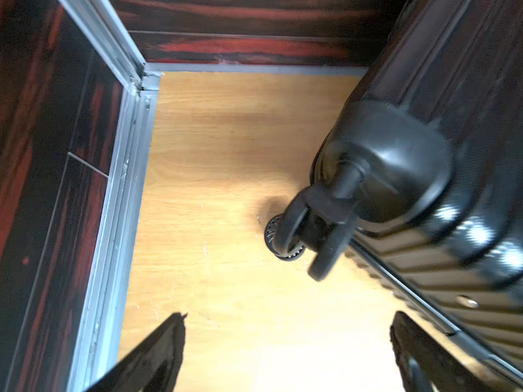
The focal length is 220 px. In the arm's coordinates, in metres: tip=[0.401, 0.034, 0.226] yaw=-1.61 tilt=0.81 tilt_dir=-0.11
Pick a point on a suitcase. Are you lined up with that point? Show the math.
Suitcase: at (449, 187)
Spot straight below the gripper: (267, 292)
Error right in the picture ≈ 0.102 m
Error up in the picture ≈ 0.064 m
Picture right, in the arm's axes = (cos(yaw), sin(yaw)) = (cos(-1.61), sin(-1.61)) = (-0.039, -0.999)
Picture up, in the arm's axes = (-sin(yaw), cos(yaw)) = (0.999, -0.039)
Move = error right × picture right + error up × picture up = 0.102 × (-0.039, -0.999) + 0.064 × (0.999, -0.039) = (0.060, -0.104) m
Goal = tip + move = (0.401, 0.034) + (0.060, -0.104) = (0.461, -0.070) m
Length of the move = √(0.060² + (-0.104)²) = 0.120 m
Lined up (within 0.02 m)? 0.120 ≥ 0.02, so no
